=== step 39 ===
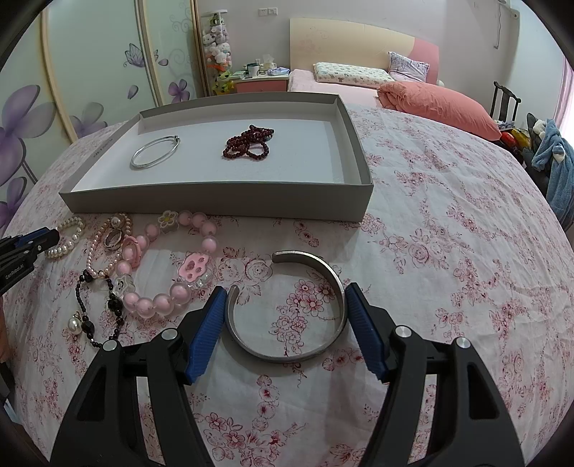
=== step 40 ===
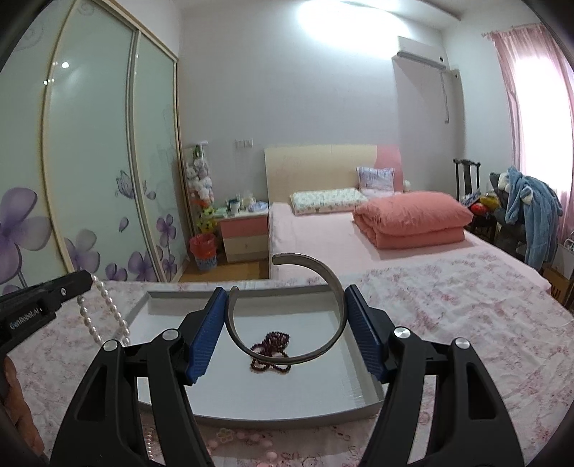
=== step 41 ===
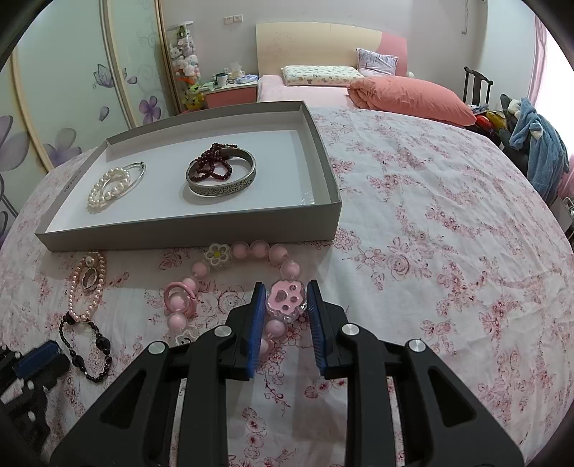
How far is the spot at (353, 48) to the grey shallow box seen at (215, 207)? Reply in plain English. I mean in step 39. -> It's about 2.192 m.
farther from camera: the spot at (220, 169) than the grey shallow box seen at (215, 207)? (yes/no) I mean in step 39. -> yes
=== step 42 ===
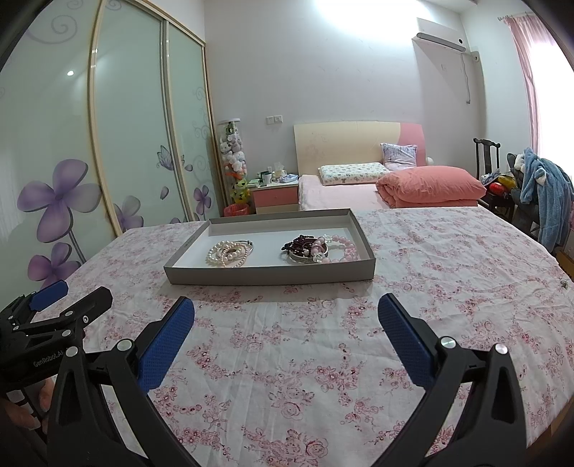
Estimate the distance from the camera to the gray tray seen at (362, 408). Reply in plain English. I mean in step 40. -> Maybe 0.136 m.
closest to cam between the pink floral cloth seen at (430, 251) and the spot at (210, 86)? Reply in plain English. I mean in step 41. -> The pink floral cloth seen at (430, 251) is closer.
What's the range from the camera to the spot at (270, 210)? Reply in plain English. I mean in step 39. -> Its depth is about 0.151 m.
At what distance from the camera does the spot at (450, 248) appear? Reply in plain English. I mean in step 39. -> Looks like 0.140 m.
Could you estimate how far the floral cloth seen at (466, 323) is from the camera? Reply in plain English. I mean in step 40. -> About 0.226 m.
